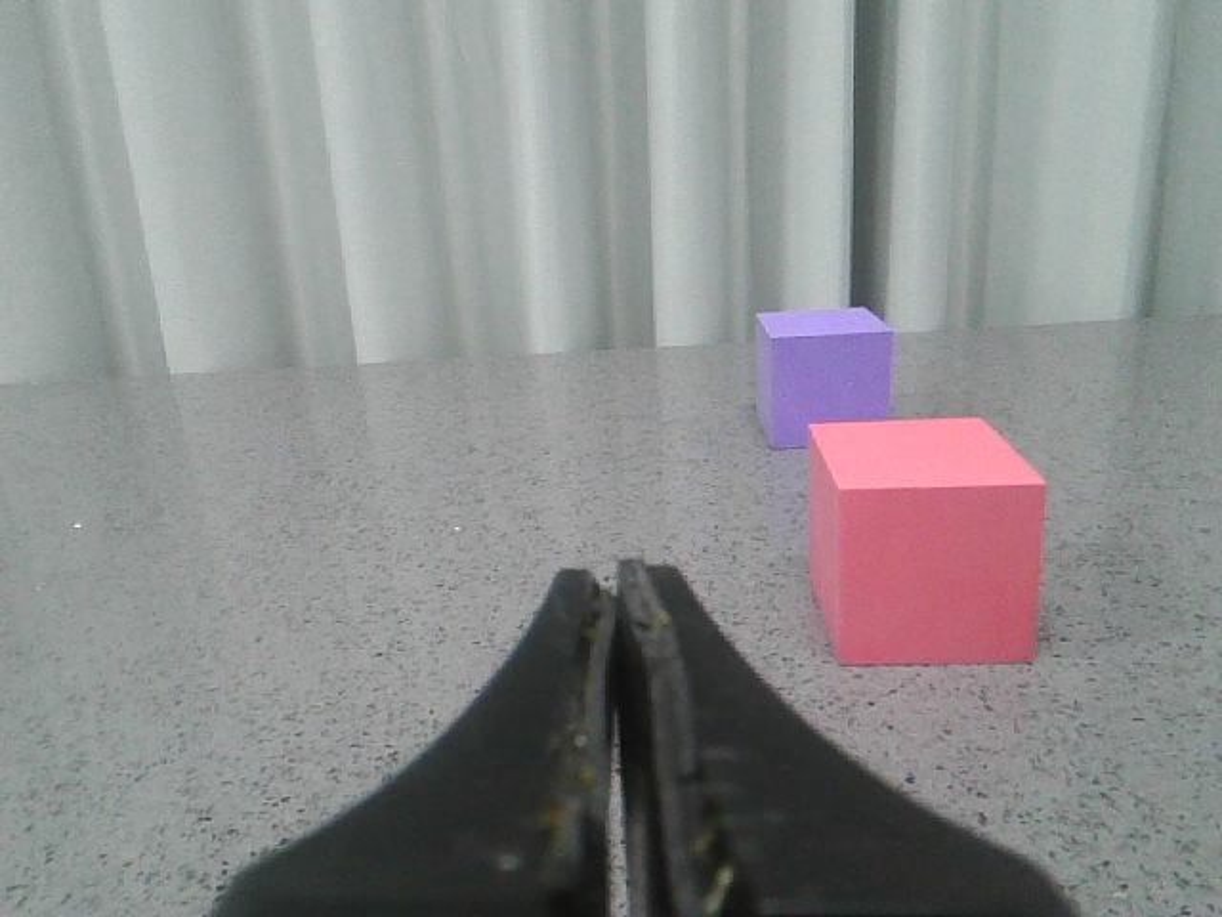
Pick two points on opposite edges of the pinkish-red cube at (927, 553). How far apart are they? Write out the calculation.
True size ≈ 8.2 cm
Endpoints: (927, 419), (927, 663)
Apparent size = 663 − 419 = 244 px
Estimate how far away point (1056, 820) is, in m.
0.230
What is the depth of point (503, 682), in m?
0.089
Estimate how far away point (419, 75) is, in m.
0.689
